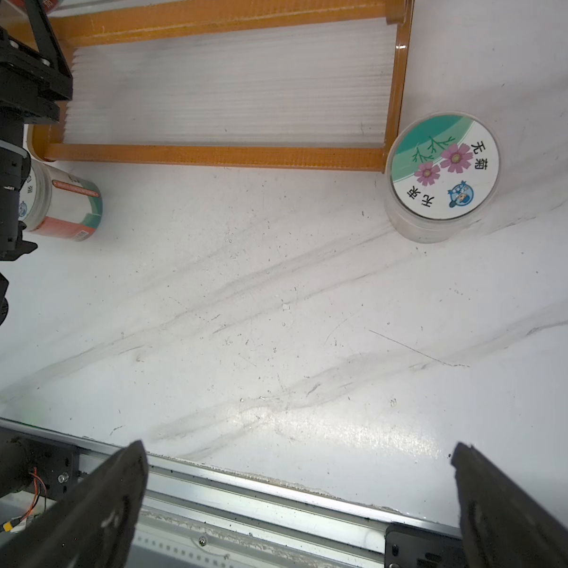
Relative to the end effector, the flower lid falls on the right.
The vertical component of the flower lid's offset from the gripper axis, in the wrist image, is 0.061 m up.
The flower lid lies ahead of the gripper tips, along the gripper axis, by 0.195 m.
